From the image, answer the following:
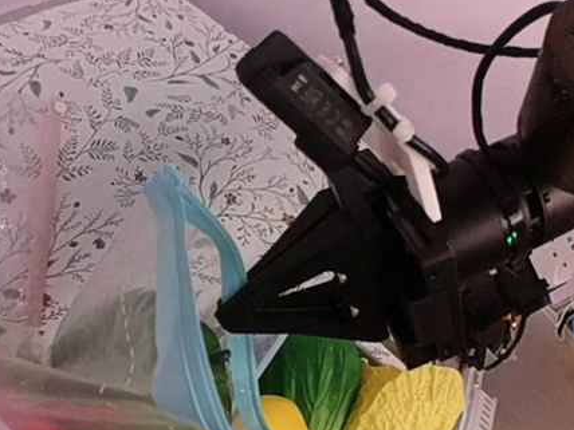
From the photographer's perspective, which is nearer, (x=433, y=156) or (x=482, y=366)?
(x=433, y=156)

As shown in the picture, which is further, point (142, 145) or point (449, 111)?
point (449, 111)

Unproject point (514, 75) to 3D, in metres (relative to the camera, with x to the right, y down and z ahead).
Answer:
(0.358, -0.215, 0.636)

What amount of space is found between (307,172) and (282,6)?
325 millimetres

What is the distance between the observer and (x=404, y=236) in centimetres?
17.8

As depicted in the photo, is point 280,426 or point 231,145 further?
point 231,145

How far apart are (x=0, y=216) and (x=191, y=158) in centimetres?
22.9

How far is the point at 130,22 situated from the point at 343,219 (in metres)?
0.569

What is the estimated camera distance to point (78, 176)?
424mm

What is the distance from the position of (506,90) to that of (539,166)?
0.568 m

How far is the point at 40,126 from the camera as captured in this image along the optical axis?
0.429m

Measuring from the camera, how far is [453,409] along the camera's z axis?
14.64 inches

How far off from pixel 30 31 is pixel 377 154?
521mm

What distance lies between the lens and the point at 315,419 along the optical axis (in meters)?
0.334

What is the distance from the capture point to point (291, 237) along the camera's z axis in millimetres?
207

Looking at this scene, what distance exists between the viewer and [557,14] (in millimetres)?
136

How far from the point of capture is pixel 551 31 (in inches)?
5.26

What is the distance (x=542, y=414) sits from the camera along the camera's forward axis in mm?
606

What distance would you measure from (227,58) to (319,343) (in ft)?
1.584

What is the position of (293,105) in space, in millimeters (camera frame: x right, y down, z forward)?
(2, -38, 155)

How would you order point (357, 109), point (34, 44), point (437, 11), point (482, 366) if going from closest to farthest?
point (357, 109)
point (34, 44)
point (482, 366)
point (437, 11)

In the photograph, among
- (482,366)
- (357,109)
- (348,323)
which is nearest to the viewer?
(357,109)

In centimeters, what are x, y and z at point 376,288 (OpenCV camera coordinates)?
(3.9, 3.2, 19.4)
